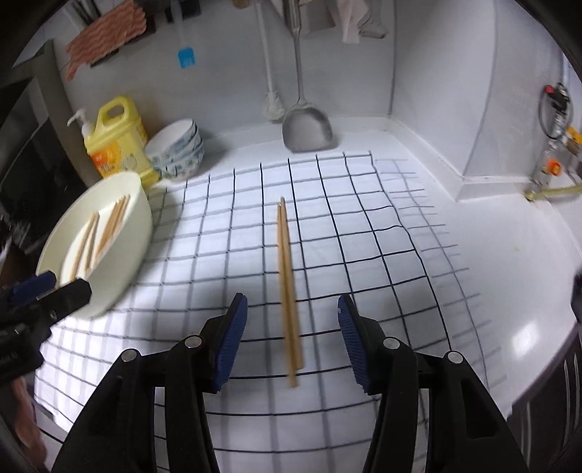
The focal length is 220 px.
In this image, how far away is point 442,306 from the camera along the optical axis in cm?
20.6

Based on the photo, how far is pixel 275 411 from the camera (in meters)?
0.164

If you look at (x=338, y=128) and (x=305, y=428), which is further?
(x=338, y=128)

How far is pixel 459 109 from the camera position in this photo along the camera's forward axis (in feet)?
0.767

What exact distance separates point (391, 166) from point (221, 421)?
0.430 m

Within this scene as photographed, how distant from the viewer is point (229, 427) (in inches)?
6.04

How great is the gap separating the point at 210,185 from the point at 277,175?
11.8cm

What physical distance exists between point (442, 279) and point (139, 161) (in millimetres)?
558

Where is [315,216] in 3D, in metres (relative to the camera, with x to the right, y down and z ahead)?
(0.032, -0.043, 0.304)

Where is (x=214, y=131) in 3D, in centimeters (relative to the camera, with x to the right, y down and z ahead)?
(-17.3, -25.9, 42.6)

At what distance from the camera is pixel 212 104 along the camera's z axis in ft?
1.237

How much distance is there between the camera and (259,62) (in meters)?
0.320

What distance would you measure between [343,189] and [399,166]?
0.400 feet

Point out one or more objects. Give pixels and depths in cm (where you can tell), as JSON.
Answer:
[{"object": "bench", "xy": [509, 255]}, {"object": "checked cloth", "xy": [364, 237], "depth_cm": 27.4}, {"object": "spatula", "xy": [306, 127], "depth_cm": 36.9}]

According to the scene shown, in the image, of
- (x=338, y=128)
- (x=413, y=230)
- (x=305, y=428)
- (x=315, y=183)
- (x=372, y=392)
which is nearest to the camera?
(x=372, y=392)

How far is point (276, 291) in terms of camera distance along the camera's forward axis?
242 mm

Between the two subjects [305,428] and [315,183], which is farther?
[315,183]

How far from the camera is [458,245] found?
25.2 centimetres
